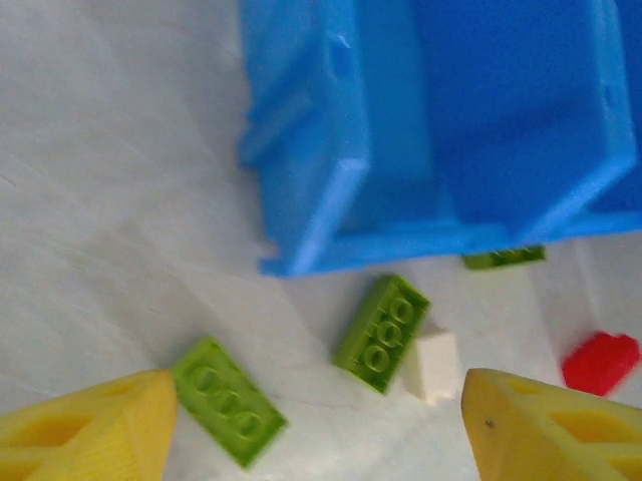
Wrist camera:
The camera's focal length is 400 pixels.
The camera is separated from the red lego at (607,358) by 31.5 cm.
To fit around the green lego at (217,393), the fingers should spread 3.0 cm.
